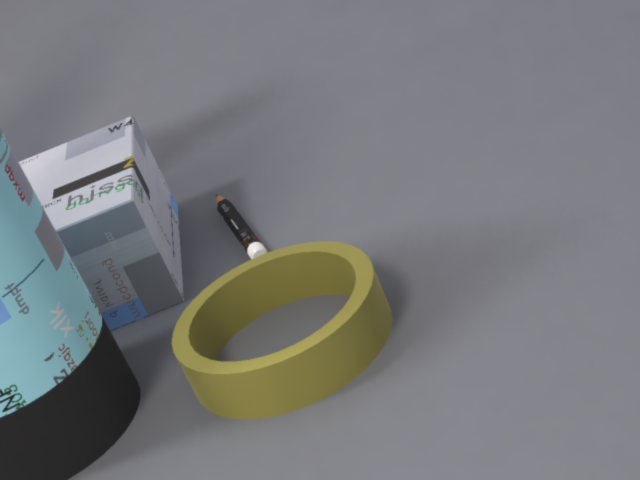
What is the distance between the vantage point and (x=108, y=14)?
1.119 meters

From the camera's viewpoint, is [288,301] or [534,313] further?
[288,301]

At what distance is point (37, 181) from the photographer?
0.673m

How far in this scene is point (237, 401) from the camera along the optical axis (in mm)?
529

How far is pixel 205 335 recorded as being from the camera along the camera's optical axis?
0.576m

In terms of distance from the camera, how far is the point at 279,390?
521 millimetres

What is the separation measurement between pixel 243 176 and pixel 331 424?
0.255m

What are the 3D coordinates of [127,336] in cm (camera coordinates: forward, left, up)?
(62.8, 9.2, -4.6)

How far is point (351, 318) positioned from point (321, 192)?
0.169 meters

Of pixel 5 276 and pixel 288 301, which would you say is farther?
pixel 288 301

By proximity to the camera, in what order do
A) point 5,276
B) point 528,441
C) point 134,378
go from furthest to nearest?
point 134,378 → point 5,276 → point 528,441

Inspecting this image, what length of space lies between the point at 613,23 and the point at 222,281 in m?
0.285

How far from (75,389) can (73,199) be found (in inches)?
5.06

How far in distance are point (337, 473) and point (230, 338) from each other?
0.125 m

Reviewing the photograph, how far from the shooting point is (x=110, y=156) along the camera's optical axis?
66.5 centimetres

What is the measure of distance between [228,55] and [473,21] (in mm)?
194

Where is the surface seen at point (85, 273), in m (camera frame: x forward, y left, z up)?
(0.623, 0.111, -0.016)

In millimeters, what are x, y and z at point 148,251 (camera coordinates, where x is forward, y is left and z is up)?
(622, 81, -5)

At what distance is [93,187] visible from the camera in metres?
0.639

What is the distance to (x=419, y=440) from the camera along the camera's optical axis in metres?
0.481

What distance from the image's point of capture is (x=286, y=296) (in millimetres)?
598

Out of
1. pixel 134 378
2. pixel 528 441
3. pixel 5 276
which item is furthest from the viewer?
pixel 134 378
